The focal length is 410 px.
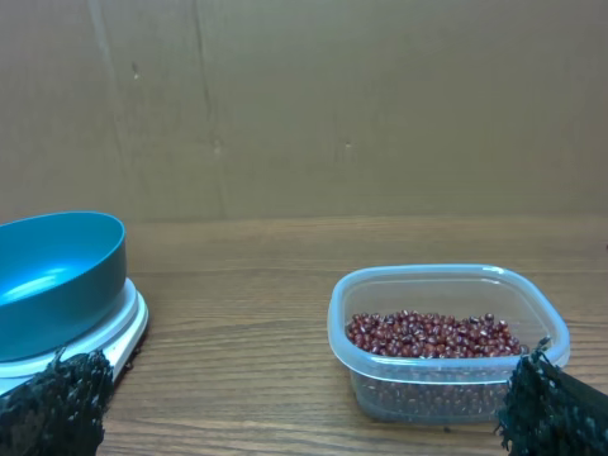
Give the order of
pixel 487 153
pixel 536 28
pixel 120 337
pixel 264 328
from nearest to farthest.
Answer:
pixel 120 337 < pixel 264 328 < pixel 536 28 < pixel 487 153

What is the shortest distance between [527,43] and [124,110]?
55.0 cm

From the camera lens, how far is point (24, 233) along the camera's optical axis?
413 mm

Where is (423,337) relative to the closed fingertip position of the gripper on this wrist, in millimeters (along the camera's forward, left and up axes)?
(214, -89, -48)

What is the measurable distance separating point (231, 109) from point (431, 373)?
45.3cm

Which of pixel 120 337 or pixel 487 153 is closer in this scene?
pixel 120 337

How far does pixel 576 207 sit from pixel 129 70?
67.1 centimetres

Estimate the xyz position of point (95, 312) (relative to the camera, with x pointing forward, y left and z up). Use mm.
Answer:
(340, 171, -69)

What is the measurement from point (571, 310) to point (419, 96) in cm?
31.9

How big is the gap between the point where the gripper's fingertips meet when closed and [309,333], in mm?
303

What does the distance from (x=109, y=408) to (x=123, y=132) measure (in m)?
0.413

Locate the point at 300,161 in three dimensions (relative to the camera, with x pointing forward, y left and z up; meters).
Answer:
(0.602, 0.004, 0.097)

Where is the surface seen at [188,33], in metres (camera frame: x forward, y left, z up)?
(0.540, 0.152, 0.256)

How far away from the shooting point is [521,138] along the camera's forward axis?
0.562 m

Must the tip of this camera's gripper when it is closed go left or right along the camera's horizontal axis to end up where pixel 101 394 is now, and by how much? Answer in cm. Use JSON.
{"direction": "left", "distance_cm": 4.7}

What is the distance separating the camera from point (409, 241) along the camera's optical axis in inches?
21.52

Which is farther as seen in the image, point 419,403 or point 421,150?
point 421,150

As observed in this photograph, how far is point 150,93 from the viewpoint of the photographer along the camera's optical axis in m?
0.577

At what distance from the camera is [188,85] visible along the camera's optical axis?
22.38 inches

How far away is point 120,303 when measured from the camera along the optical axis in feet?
1.242

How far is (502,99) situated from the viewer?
0.542 meters

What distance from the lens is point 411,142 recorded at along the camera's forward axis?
22.71 inches

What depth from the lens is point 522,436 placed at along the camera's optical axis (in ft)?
0.294

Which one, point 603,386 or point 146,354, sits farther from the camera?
point 146,354

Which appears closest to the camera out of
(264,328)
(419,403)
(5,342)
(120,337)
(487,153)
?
(419,403)

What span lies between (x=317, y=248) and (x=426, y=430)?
0.289m

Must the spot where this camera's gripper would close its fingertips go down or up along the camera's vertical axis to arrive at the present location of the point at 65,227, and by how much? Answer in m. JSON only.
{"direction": "up", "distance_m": 0.035}
